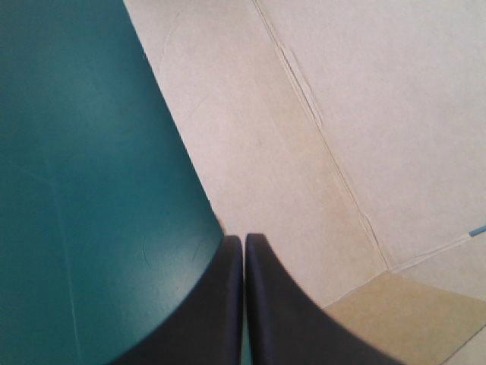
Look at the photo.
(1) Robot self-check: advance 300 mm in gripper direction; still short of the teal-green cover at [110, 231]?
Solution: nope
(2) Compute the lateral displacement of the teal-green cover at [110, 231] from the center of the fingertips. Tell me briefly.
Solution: Looks like 110 mm to the left.
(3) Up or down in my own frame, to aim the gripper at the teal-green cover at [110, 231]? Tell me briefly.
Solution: Move down.
